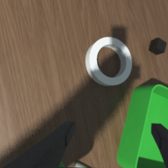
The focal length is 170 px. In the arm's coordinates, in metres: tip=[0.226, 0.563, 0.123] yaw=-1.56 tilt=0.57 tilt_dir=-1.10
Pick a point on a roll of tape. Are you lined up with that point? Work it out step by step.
Roll of tape: at (122, 56)
Going straight down, the gripper lands at: (58, 109)
Gap right in the picture ~ 0.141 m
Gap up in the picture ~ 0.123 m
Picture right, in the arm's axes = (cos(yaw), sin(yaw)) = (cos(-1.56), sin(-1.56)) = (0.011, -1.000)
Picture up, in the arm's axes = (-sin(yaw), cos(yaw)) = (1.000, 0.011)
Move = gap right * picture right + gap up * picture up = 0.141 * (0.011, -1.000) + 0.123 * (1.000, 0.011) = (0.125, -0.140) m
Goal = tip + move = (0.226, 0.563) + (0.125, -0.140) = (0.351, 0.423) m
Length of the move = sqrt(0.125**2 + (-0.140)**2) = 0.188 m
Lined up (within 0.02 m)? 0.188 >= 0.02, so no
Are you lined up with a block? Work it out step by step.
Block: at (157, 46)
Going straight down, the gripper lands at: (58, 109)
Gap right in the picture ~ 0.239 m
Gap up in the picture ~ 0.160 m
Picture right, in the arm's axes = (cos(yaw), sin(yaw)) = (cos(-1.56), sin(-1.56)) = (0.011, -1.000)
Picture up, in the arm's axes = (-sin(yaw), cos(yaw)) = (1.000, 0.011)
Move = gap right * picture right + gap up * picture up = 0.239 * (0.011, -1.000) + 0.160 * (1.000, 0.011) = (0.163, -0.237) m
Goal = tip + move = (0.226, 0.563) + (0.163, -0.237) = (0.389, 0.326) m
Length of the move = sqrt(0.163**2 + (-0.237)**2) = 0.288 m
Lined up (within 0.02 m)? 0.288 >= 0.02, so no
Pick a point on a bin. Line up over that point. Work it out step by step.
Bin: at (165, 112)
Going straight down, the gripper lands at: (58, 109)
Gap right in the picture ~ 0.289 m
Gap up in the picture ~ -0.013 m
Picture right, in the arm's axes = (cos(yaw), sin(yaw)) = (cos(-1.56), sin(-1.56)) = (0.011, -1.000)
Picture up, in the arm's axes = (-sin(yaw), cos(yaw)) = (1.000, 0.011)
Move = gap right * picture right + gap up * picture up = 0.289 * (0.011, -1.000) + (-0.013) * (1.000, 0.011) = (-0.010, -0.289) m
Goal = tip + move = (0.226, 0.563) + (-0.010, -0.289) = (0.216, 0.274) m
Length of the move = sqrt((-0.010)**2 + (-0.289)**2) = 0.289 m
Lined up already (within 0.02 m)? 0.289 >= 0.02, so no
